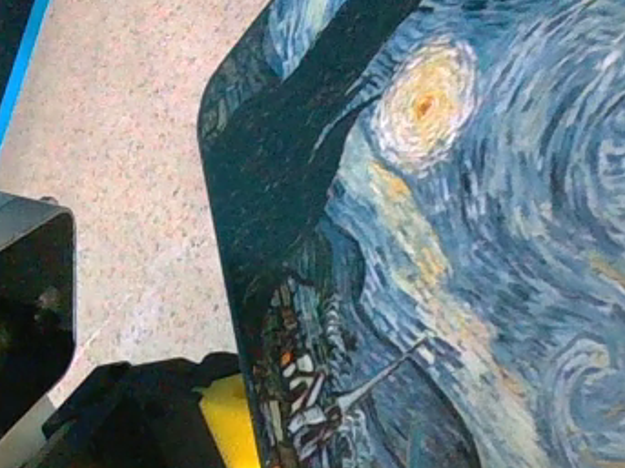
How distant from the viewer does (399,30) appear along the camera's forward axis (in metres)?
0.128

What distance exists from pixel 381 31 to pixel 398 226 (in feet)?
0.126

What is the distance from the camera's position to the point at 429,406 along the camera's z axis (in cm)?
10.1

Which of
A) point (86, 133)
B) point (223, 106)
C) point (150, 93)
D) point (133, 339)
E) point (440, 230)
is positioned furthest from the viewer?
point (86, 133)

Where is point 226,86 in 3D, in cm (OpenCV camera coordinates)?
(-1.9, -3.4, 17.4)

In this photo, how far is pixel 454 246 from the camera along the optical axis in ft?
0.347

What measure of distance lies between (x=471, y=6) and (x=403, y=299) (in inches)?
1.89

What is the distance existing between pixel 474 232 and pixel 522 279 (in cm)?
1.2

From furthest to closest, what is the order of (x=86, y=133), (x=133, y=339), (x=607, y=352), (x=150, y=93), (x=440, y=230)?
1. (x=86, y=133)
2. (x=150, y=93)
3. (x=133, y=339)
4. (x=440, y=230)
5. (x=607, y=352)

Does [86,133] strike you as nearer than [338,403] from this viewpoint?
No

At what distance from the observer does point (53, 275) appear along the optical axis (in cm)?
15.6

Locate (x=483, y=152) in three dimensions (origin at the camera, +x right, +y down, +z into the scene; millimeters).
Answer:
(26, -12, 106)

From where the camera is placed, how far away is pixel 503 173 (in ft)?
0.335

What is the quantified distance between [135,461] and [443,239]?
4.45 inches

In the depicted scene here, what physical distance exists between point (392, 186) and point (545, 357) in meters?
0.042

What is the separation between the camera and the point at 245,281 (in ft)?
0.479

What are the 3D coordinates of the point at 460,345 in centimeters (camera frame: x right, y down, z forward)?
(2.1, 1.6, 10.0)

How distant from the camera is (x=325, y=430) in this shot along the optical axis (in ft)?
0.384

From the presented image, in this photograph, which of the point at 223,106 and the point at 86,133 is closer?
the point at 223,106

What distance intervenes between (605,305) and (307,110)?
0.078 m

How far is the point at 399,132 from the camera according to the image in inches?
4.77

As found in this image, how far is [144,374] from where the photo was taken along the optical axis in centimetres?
19.5

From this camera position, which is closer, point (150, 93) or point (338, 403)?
point (338, 403)
